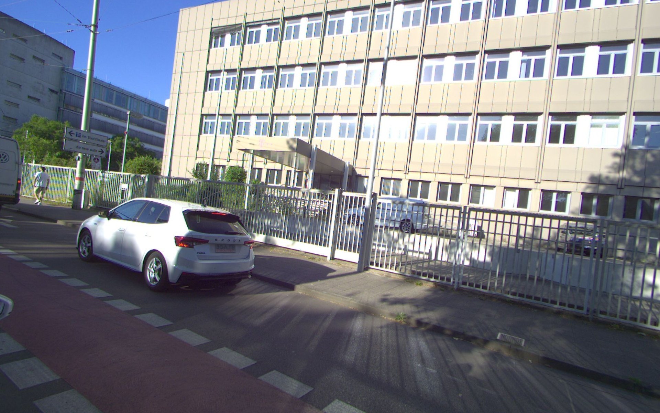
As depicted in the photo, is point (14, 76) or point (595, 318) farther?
point (14, 76)

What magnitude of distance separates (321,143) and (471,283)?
24.3m

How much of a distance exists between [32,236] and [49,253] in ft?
8.58

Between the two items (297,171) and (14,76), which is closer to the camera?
(297,171)

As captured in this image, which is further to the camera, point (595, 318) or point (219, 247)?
point (595, 318)

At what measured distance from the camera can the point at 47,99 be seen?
61490 mm

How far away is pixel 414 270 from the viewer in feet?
33.1

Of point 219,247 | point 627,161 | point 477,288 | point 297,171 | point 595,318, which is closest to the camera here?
point 219,247

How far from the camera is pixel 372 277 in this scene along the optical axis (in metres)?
8.51

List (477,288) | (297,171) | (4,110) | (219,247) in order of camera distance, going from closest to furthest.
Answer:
(219,247) → (477,288) → (297,171) → (4,110)

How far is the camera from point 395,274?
8742 millimetres

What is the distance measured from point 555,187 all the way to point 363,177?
14.2 m

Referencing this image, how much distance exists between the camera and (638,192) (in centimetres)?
2179

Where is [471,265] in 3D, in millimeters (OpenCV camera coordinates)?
(5034, 1723, 12205)

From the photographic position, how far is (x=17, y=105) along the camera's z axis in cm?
5715

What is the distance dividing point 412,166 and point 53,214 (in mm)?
22991

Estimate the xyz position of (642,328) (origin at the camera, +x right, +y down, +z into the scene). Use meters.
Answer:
(5.66, 1.97, 6.17)

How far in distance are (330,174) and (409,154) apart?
7.17 meters

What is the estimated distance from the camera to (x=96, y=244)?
253 inches

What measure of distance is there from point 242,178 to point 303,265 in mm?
24132

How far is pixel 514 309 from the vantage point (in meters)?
6.95

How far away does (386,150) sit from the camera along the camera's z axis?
1133 inches

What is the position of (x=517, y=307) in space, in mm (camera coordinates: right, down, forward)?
(3850, 1826, 7031)
